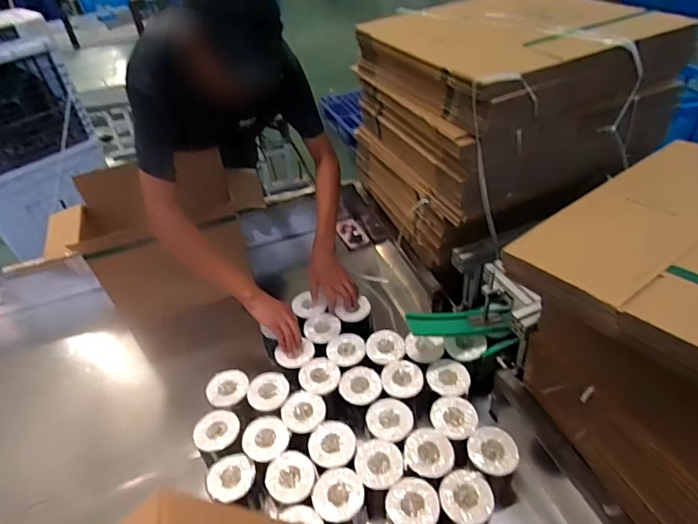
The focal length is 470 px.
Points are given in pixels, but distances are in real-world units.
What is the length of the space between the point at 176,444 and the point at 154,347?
0.46 m

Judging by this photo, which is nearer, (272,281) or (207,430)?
(207,430)

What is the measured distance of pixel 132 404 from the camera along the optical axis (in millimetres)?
1211

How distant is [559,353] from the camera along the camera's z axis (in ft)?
2.77

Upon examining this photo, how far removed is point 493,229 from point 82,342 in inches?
46.32

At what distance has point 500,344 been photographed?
103.2cm

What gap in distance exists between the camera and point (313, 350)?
1.10 metres

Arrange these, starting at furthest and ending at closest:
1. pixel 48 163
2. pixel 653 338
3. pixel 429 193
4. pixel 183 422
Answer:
pixel 48 163 → pixel 183 422 → pixel 429 193 → pixel 653 338

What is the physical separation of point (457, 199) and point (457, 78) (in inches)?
9.31

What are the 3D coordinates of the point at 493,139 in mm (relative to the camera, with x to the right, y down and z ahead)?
(272, -232, 889)

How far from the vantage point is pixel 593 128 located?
96.1cm

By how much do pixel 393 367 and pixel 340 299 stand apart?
23.2 cm

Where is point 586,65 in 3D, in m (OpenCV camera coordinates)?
(0.435, -0.359, 0.865)

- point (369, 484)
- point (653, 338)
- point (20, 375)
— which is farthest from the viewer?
point (20, 375)

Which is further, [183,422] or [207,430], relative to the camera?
[183,422]

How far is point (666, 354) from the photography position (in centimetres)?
63.7

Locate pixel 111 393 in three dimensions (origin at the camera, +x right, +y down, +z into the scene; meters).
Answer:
(-0.628, 0.347, 1.220)

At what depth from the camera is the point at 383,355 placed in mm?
1069

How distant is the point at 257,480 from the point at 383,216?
81.2 cm

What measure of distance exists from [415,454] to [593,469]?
307mm

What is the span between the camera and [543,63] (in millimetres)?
863

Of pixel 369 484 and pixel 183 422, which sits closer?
pixel 369 484

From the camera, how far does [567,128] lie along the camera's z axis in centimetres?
94.9
